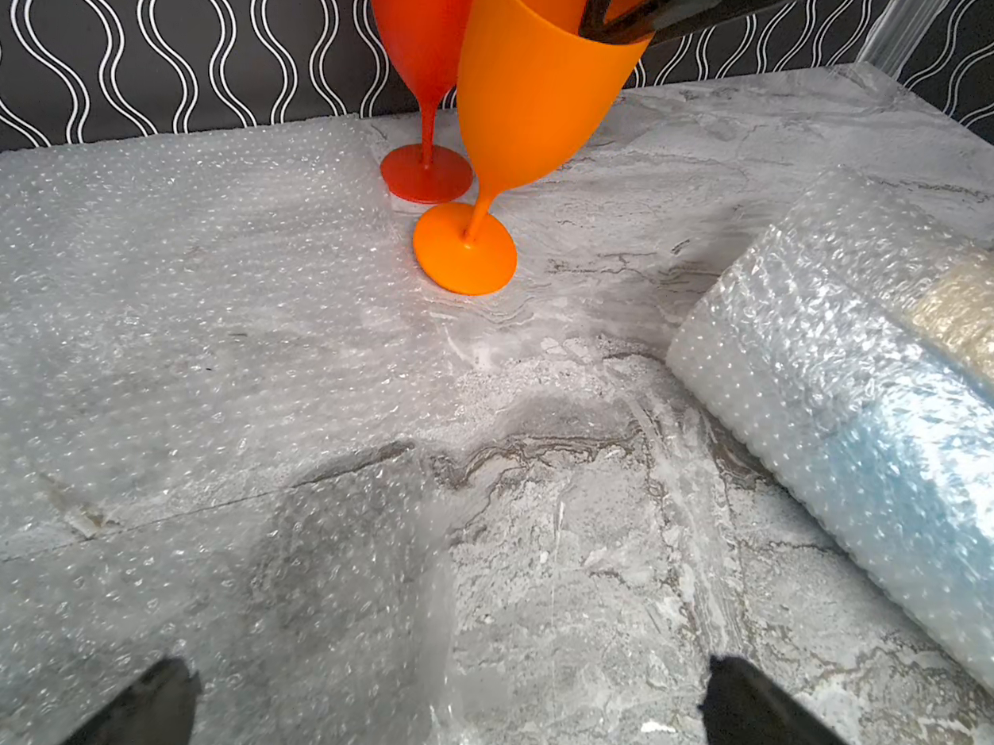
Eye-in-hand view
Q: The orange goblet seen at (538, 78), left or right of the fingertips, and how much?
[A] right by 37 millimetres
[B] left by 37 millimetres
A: A
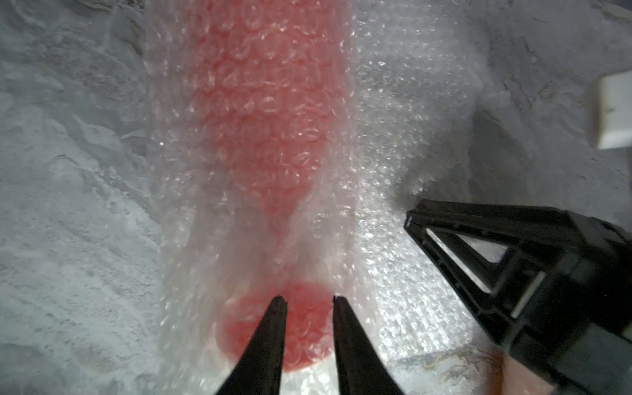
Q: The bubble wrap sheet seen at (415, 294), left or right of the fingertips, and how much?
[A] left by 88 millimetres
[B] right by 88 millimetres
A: B
